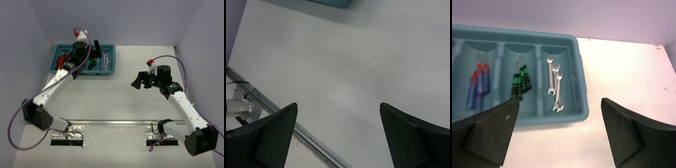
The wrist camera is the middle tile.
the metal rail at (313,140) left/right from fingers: Left by 2.8 inches
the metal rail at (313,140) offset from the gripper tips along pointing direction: 2.5 inches
